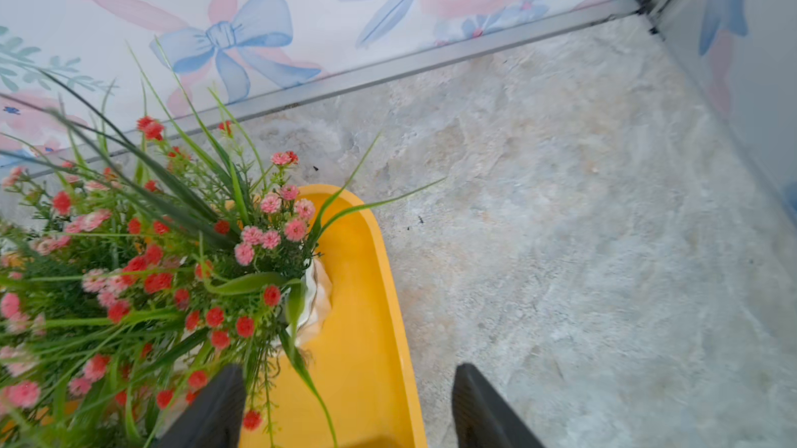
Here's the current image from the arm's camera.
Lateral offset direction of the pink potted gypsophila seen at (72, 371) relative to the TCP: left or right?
Left
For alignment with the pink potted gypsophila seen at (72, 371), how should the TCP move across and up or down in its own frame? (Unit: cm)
Left by 14 centimeters, down by 6 centimeters
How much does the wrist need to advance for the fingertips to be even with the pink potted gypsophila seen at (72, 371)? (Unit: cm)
5 centimeters
